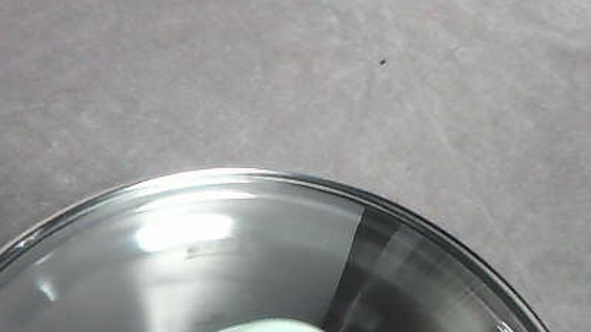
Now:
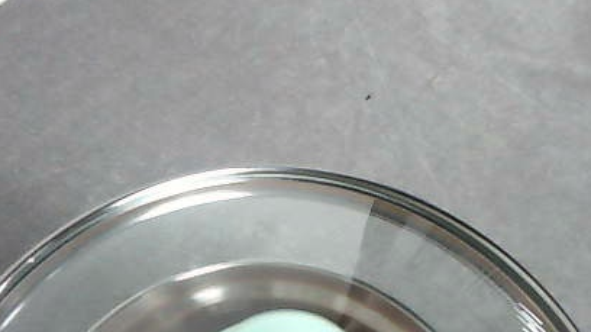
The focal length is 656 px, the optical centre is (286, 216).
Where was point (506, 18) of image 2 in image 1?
out of view
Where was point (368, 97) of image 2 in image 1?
[383, 62]
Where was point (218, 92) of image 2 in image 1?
[213, 40]
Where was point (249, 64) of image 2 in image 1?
[251, 15]
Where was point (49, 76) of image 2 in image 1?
[21, 6]
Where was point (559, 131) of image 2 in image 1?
out of view
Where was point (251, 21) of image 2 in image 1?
out of view
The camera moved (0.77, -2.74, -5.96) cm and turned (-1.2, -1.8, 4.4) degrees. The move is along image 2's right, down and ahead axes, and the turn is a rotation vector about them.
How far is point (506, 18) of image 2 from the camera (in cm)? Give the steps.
Same point in image 1: out of view, so can't triangulate
Depth ≈ 54.2 cm
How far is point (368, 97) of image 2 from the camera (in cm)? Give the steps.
Same point in image 1: (383, 62)
Lens distortion: small
Corrected for the turn = (383, 62) rotated by (1.2, 1.8, -4.4) degrees = (392, 39)
Disparity in y = 39 - 97 = -58 px
Pixels from centre = 39 - 216 = -177 px
Depth = (focal length * move down - pixels from centre * move ahead) / disparity = (656 * (-2.74) - (-177) * (-5.96)) / (-58) = (-1797.44 - 1054.92) / (-58) = -2852.36 / (-58) = 49.2 cm
